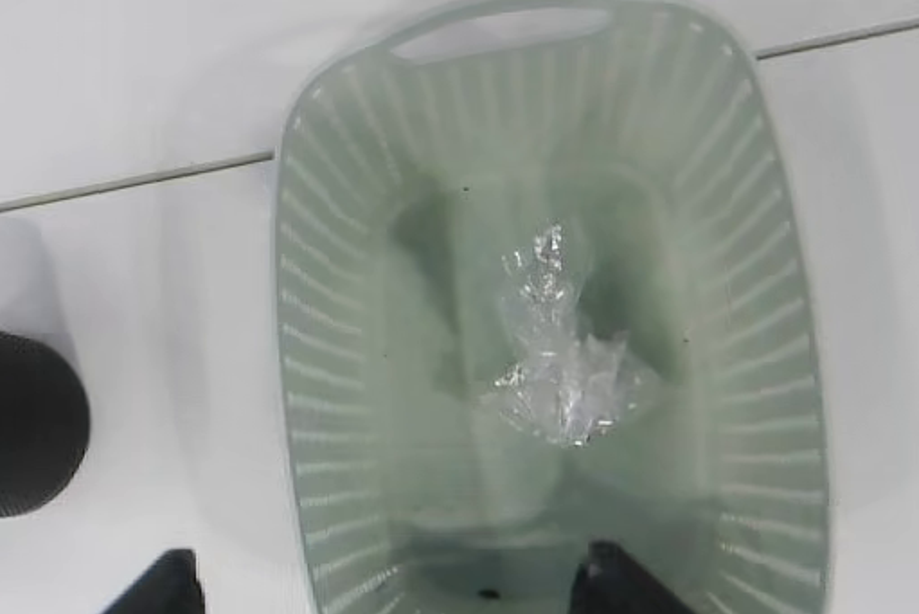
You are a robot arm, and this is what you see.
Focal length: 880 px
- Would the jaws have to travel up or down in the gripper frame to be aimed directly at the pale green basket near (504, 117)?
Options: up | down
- up
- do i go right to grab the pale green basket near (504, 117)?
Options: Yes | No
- Yes
